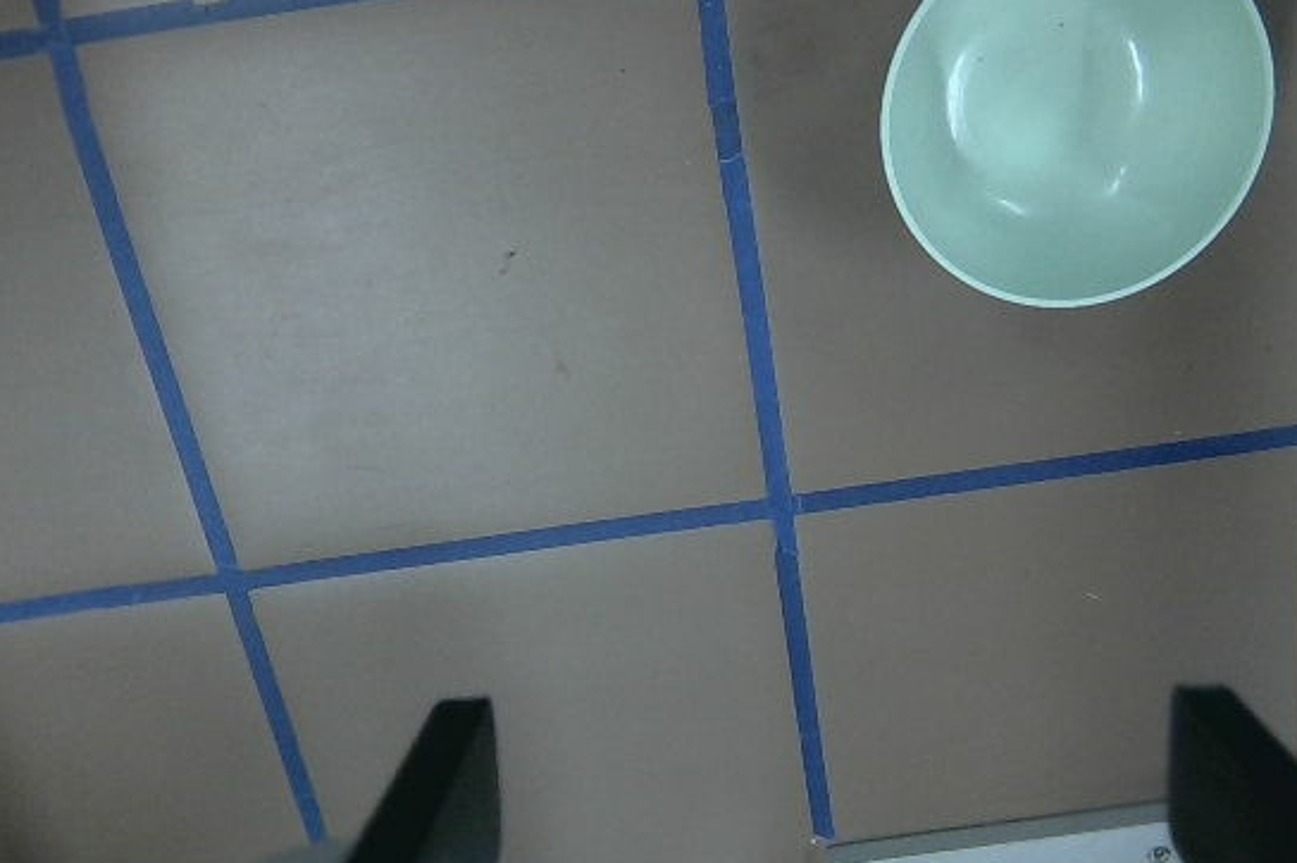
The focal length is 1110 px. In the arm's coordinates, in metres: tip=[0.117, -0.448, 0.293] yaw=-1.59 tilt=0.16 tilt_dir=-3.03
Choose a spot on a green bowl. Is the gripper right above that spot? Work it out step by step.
Green bowl: at (1081, 91)
Where the gripper would land: (762, 272)
Gap right in the image ≈ 0.124 m
Gap up in the image ≈ 0.069 m
Image right, in the arm's axes = (cos(yaw), sin(yaw)) = (cos(-1.59), sin(-1.59)) = (-0.019, -1.000)
Image up, in the arm's axes = (-sin(yaw), cos(yaw)) = (1.000, -0.019)
Move = gap right × image right + gap up × image up = 0.124 × (-0.019, -1.000) + 0.069 × (1.000, -0.019) = (0.067, -0.125) m
Target = tip + move = (0.117, -0.448) + (0.067, -0.125) = (0.184, -0.573) m
Distance to move = √(0.067² + (-0.125)²) = 0.142 m
Lined up (within 0.02 m)? 0.142 ≥ 0.02, so no
